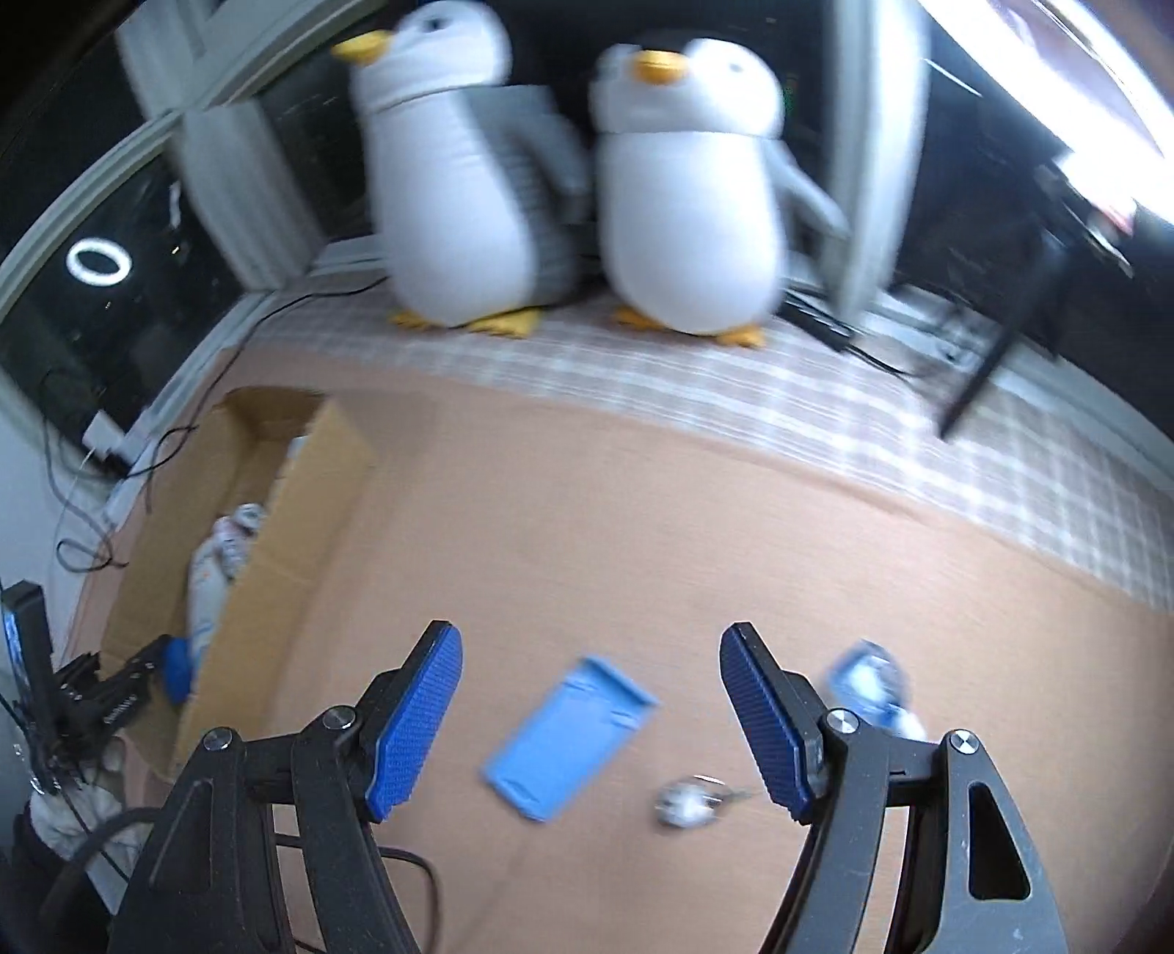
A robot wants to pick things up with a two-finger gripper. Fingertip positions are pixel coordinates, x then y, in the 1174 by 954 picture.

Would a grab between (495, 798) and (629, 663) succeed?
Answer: Yes

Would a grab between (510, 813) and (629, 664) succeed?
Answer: Yes

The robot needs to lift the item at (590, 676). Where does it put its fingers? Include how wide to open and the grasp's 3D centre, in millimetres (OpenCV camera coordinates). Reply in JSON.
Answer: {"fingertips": [[507, 810], [629, 664]], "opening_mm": 90, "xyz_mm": [-10, 103, 183]}

